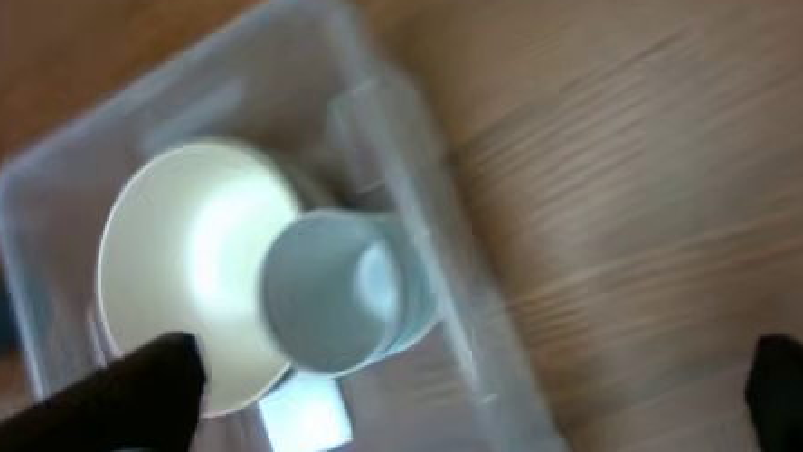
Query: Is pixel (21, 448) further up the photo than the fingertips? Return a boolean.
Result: False.
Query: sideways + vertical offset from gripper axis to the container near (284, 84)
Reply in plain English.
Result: Shift 5.0 inches left and 2.0 inches down.
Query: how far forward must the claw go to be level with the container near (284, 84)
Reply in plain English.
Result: Approx. 12.2 inches.
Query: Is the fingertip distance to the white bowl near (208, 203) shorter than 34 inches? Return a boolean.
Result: True
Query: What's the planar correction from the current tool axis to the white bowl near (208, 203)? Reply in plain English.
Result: Go 7.6 inches left and 5.6 inches down.
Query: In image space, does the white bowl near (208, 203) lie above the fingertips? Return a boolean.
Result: True.
